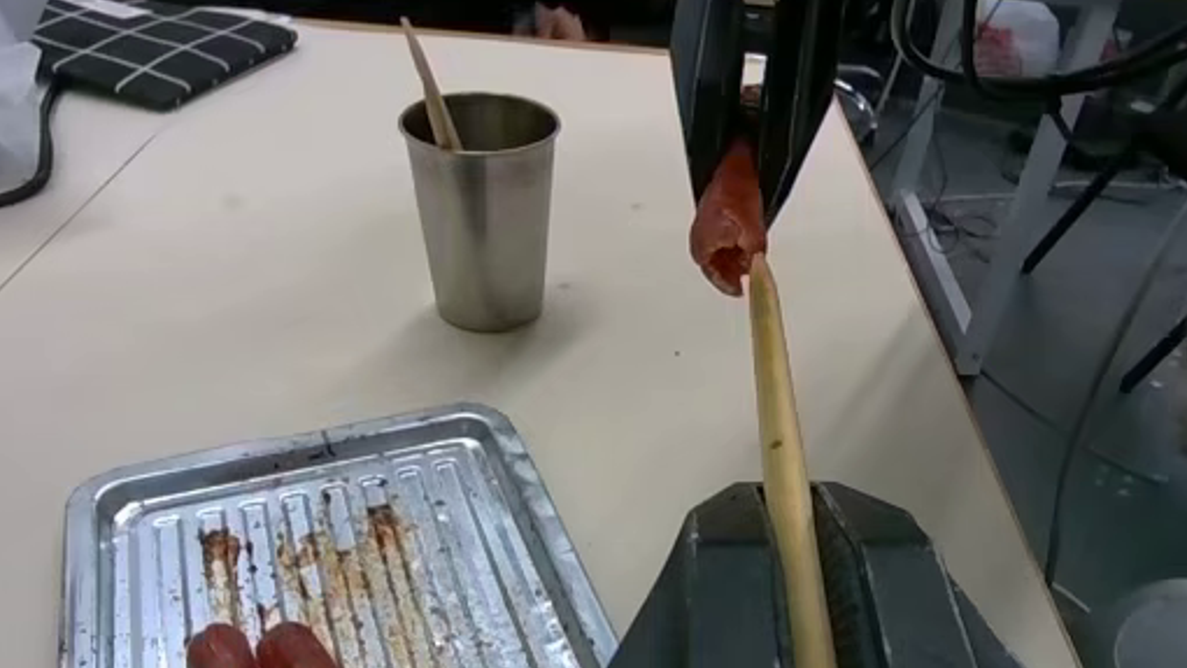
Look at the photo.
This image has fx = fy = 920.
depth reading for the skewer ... 9.7 centimetres.
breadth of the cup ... 5.1 centimetres.
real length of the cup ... 10.0 centimetres.
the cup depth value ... 36.4 centimetres.
